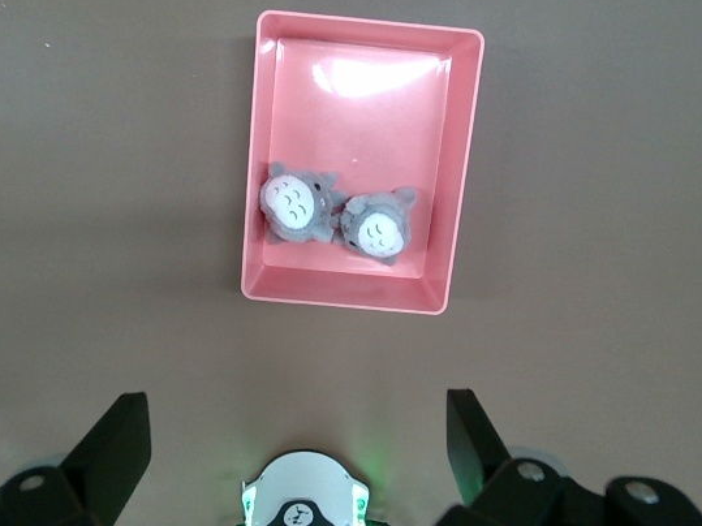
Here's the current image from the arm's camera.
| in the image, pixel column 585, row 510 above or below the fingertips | below |
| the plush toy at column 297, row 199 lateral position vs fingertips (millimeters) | left by 25 |
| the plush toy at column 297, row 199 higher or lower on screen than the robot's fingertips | higher |
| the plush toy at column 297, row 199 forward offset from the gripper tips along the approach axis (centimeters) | 44 |
